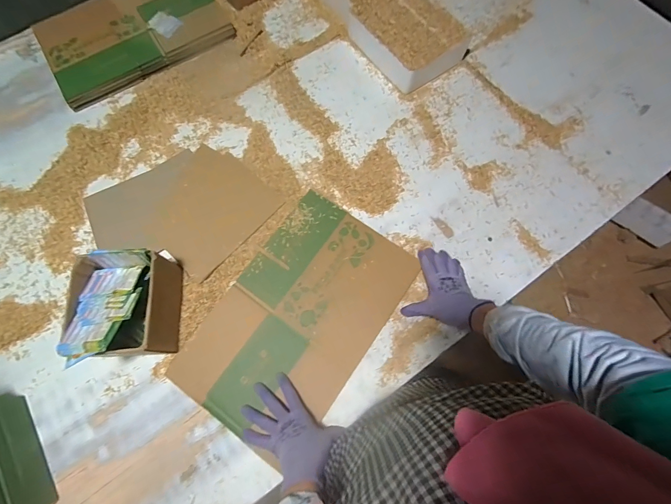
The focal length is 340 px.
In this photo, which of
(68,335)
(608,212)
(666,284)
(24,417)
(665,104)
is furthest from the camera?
(666,284)

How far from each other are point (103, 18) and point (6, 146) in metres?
0.40

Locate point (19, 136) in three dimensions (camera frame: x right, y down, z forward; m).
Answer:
(-0.741, -0.270, 0.754)

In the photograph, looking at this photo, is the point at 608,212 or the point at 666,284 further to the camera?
the point at 666,284

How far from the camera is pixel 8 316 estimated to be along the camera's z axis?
0.63 metres

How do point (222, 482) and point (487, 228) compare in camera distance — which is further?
point (487, 228)

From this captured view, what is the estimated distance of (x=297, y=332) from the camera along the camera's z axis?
0.63 m

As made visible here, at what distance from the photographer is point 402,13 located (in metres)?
0.81

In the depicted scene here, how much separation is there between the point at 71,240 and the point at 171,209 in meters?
0.22

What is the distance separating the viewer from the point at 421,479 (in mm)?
260

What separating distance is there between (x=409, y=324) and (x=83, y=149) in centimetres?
80.8

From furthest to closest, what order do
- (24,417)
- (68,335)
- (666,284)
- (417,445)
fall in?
(666,284) → (24,417) → (68,335) → (417,445)

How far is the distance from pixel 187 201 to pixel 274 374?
1.306 ft

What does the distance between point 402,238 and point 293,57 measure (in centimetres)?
53.8

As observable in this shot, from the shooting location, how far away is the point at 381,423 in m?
0.40

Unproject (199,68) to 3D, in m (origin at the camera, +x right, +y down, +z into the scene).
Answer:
(-0.337, -0.454, 0.811)

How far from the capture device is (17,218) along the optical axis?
0.70 meters

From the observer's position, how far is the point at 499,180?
30.17 inches

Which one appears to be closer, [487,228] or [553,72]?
[487,228]

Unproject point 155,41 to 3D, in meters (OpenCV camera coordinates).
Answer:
(-0.447, -0.521, 0.807)

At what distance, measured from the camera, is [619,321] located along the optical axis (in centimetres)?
141.1

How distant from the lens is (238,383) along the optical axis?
61.5 cm

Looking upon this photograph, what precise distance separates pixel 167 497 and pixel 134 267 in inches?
15.40
